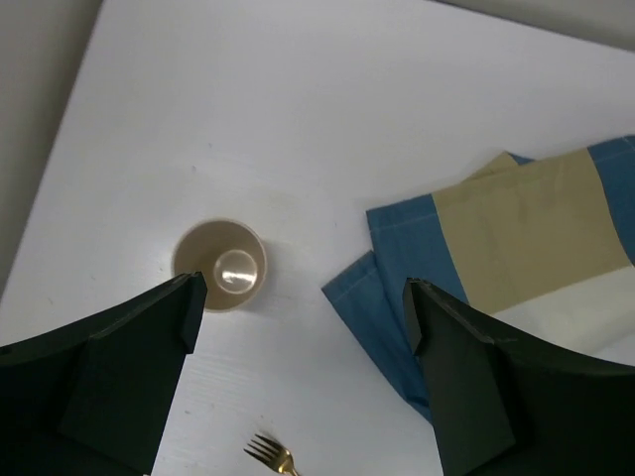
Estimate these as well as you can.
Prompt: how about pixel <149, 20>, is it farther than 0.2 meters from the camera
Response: Yes

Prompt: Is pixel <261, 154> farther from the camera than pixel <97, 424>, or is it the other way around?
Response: pixel <261, 154>

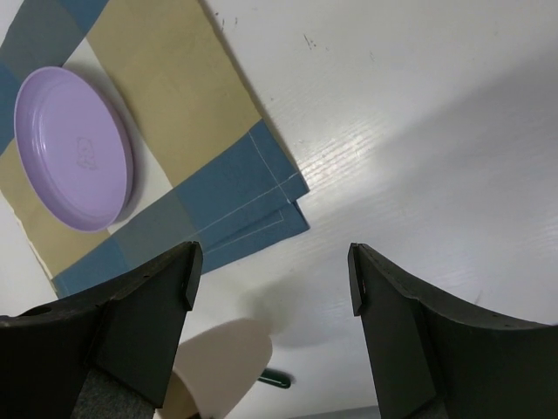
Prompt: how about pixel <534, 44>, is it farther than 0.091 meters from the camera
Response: Yes

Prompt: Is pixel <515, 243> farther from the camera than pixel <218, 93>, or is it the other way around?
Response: pixel <218, 93>

